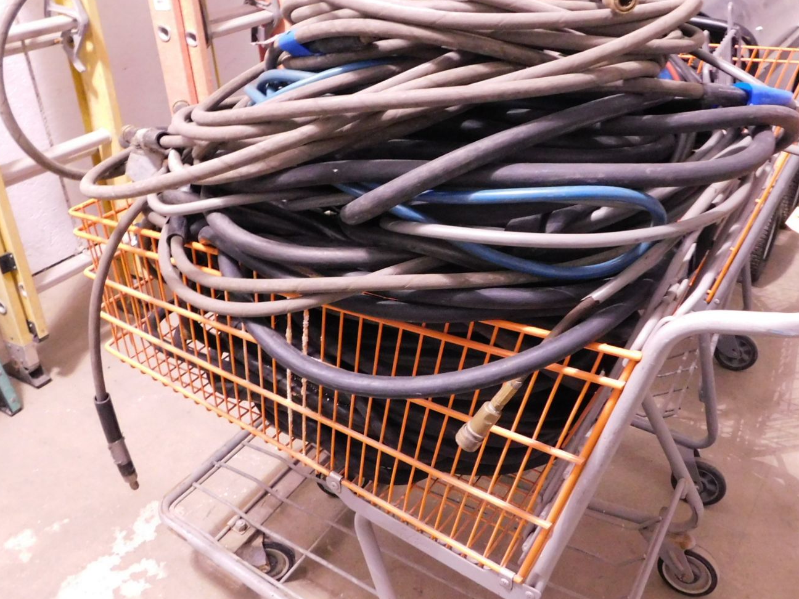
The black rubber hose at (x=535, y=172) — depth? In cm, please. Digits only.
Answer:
79.7
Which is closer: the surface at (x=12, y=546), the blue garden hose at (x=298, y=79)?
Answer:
blue garden hose at (x=298, y=79)
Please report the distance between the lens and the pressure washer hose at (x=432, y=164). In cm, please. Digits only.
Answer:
79.0
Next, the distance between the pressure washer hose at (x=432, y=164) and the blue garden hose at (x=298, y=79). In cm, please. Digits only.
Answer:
24.6
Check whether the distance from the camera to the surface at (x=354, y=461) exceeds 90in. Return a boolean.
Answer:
False
